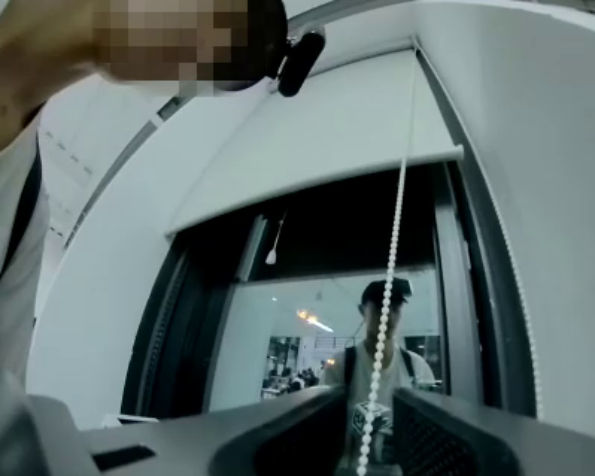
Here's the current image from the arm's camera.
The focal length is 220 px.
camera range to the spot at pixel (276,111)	82.7 centimeters
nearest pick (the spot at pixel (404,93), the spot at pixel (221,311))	the spot at pixel (404,93)
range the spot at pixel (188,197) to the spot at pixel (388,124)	59.6 centimeters
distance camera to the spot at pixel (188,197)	71.4 centimeters
